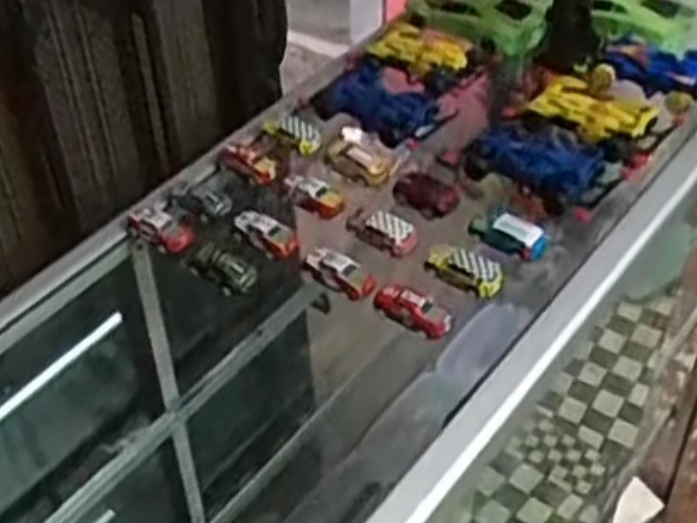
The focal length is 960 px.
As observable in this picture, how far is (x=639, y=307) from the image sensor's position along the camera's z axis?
230.5 centimetres

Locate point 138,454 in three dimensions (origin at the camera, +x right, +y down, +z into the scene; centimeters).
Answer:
(-23.2, 21.3, 106.0)

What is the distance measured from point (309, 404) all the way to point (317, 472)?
374mm

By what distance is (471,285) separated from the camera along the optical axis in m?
0.784

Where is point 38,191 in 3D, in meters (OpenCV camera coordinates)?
(-0.353, -0.079, 1.075)

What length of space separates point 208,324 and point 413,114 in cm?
52.8

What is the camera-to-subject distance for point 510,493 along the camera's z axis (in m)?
1.930

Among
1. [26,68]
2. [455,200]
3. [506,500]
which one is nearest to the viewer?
[455,200]

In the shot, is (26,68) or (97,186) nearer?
(26,68)

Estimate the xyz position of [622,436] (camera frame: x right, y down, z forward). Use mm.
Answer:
(568, 364, 2062)

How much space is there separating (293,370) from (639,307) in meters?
1.070

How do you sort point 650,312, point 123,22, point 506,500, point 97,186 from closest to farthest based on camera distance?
point 123,22 → point 97,186 → point 506,500 → point 650,312

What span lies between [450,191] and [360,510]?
28.41 inches

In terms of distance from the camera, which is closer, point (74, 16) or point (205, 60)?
point (74, 16)

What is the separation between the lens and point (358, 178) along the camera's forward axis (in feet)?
2.925

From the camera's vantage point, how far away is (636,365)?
218.2 cm

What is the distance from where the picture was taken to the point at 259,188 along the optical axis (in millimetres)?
884

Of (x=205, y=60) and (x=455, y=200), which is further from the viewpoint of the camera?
(x=205, y=60)

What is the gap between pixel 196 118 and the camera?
52.66 inches

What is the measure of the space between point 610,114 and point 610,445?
4.168ft

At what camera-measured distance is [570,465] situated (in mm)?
2002

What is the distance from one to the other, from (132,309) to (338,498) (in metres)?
0.583

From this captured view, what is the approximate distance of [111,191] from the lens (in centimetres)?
122.3
